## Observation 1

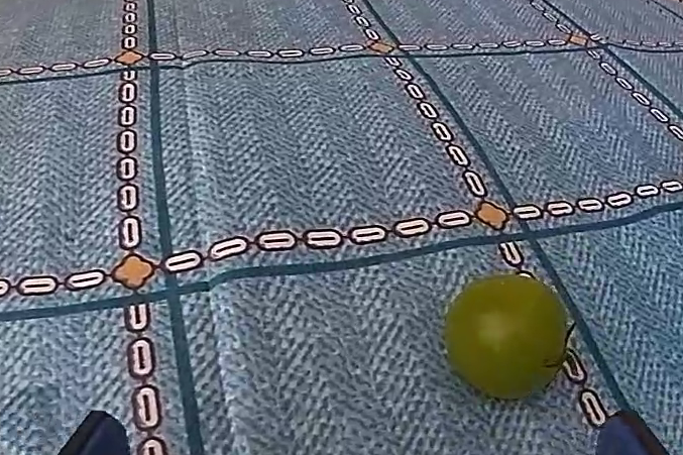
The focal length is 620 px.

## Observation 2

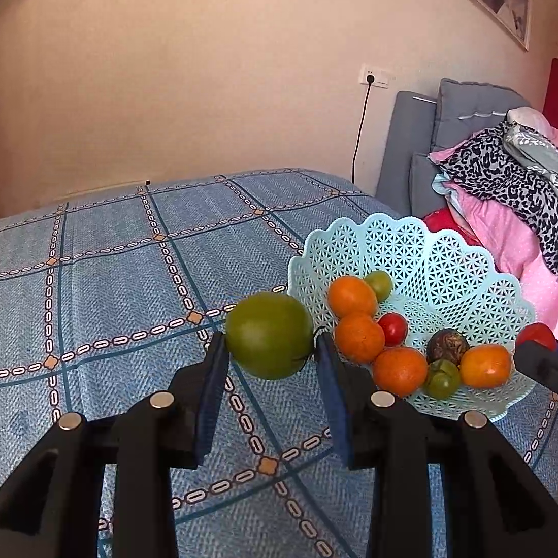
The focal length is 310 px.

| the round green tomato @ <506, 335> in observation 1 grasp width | 3.4 cm. |
